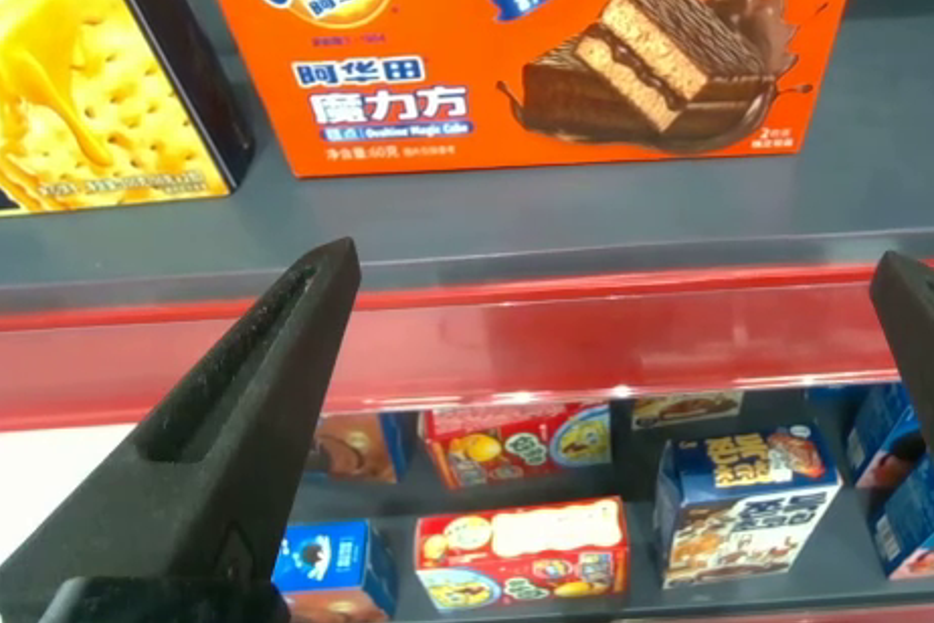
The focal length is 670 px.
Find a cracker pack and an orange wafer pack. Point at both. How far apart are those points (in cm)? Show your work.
Cracker pack: pixel (57, 75), depth ≈ 18.9 cm
Orange wafer pack: pixel (520, 47), depth ≈ 19.7 cm
Difference across the image ≈ 13.3 cm
Depth difference = 19.7 − 18.9 = 0.8 cm
Distance = √(difference across the image² + depth difference²) = √(13.3² + 0.8²) = 13.3 cm
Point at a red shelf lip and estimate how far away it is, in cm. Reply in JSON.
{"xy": [563, 340], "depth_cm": 20.5}
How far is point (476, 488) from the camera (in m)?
0.58
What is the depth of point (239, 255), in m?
0.21
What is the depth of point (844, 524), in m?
0.54
